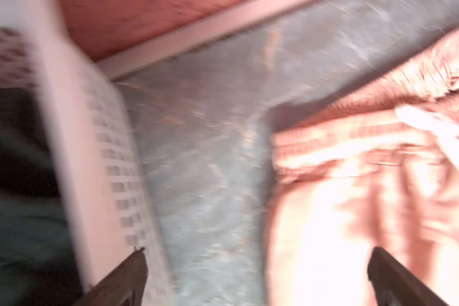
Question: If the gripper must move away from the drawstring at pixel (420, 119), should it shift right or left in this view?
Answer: left

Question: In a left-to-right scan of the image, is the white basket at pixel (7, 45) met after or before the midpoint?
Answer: before

